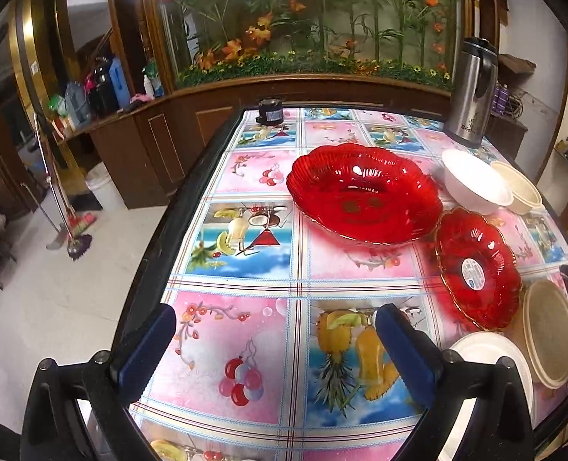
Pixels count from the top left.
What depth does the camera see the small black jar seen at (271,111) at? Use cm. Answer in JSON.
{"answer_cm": 50.7}
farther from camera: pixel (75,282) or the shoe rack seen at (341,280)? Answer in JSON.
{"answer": null}
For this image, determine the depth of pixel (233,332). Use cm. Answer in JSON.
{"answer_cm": 21.1}
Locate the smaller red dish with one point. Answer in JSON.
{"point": [477, 272]}
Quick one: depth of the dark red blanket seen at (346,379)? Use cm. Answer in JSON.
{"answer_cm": null}
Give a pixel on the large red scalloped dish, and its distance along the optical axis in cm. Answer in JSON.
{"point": [363, 195], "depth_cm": 33.3}
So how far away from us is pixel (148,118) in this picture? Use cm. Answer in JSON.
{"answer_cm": 110.7}
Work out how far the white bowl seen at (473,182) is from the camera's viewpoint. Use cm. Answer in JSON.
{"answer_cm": 33.4}
